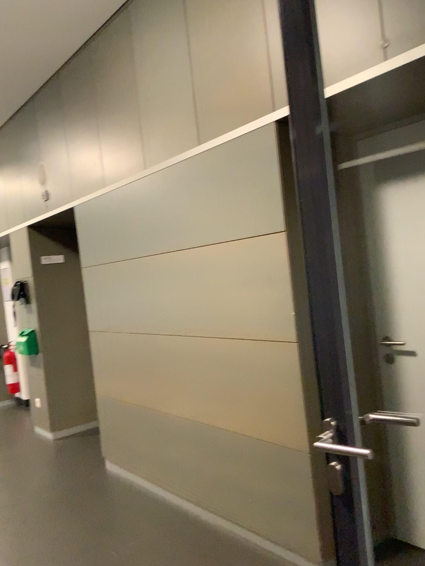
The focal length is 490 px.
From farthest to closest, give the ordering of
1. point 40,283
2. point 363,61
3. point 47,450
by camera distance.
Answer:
point 40,283 > point 47,450 > point 363,61

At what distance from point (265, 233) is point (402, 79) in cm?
83

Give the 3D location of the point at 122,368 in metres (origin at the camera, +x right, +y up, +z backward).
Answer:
(-0.63, -0.60, -3.42)

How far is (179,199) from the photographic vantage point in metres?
2.72

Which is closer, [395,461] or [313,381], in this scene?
[313,381]

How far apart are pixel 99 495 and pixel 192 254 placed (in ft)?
6.07

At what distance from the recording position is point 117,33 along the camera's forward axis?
305 centimetres

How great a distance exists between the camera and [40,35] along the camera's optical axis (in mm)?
3193

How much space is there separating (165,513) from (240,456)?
786 millimetres

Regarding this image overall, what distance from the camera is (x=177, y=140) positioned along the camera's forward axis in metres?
2.68

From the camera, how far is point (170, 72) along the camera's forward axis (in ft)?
8.74

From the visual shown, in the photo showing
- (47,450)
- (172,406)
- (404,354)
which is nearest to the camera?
(404,354)

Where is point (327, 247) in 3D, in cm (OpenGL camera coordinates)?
(26, 8, -109)

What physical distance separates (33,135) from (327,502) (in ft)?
12.6

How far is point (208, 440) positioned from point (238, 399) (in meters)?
0.40

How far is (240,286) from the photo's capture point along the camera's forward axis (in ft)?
7.89

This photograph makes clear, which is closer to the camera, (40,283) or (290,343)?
(290,343)

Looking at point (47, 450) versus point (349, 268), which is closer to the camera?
point (349, 268)

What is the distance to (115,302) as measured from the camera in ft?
11.1

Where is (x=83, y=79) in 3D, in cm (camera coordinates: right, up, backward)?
(-91, 145, -344)

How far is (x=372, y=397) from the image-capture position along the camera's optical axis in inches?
86.4

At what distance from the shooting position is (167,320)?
2.91 m

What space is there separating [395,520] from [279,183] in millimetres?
1760
